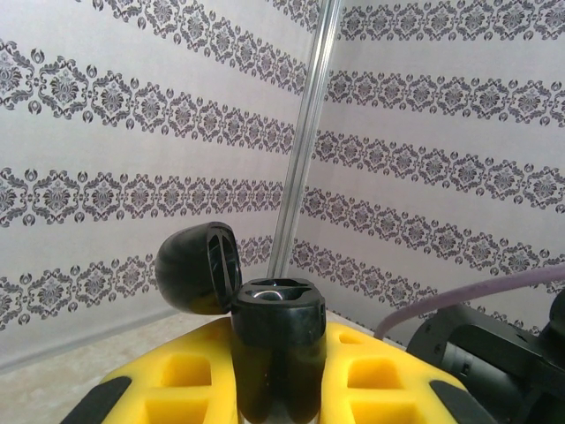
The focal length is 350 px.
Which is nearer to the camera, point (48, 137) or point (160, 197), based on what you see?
point (48, 137)

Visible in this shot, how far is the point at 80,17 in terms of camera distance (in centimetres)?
40.6

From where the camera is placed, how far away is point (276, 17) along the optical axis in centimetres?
66.6

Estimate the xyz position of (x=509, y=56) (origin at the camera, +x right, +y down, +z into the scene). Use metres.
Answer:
(0.401, -0.272, 0.591)

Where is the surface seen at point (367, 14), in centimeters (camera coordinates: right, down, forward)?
(19.3, -42.4, 72.9)

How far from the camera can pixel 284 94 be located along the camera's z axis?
0.747m

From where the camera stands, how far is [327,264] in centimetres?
81.9

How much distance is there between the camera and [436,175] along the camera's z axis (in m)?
0.669

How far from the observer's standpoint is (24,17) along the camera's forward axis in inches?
14.39

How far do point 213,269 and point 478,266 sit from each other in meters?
0.676

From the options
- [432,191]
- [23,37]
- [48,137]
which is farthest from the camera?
[432,191]

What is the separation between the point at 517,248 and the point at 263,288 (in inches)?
26.06

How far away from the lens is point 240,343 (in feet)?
0.261

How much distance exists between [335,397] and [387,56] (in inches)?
30.39

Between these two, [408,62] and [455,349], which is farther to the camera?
[408,62]

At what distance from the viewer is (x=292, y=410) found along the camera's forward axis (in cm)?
7.8

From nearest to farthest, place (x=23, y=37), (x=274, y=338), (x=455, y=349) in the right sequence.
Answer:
(x=274, y=338) → (x=455, y=349) → (x=23, y=37)

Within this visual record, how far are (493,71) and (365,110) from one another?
0.237 metres

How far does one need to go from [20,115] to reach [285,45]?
0.502m

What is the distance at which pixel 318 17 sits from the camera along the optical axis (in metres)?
0.766

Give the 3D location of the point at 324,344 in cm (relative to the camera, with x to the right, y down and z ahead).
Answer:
(1.1, 3.1, 8.2)

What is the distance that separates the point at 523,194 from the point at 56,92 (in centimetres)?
71.7

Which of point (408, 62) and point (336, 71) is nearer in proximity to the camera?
point (408, 62)
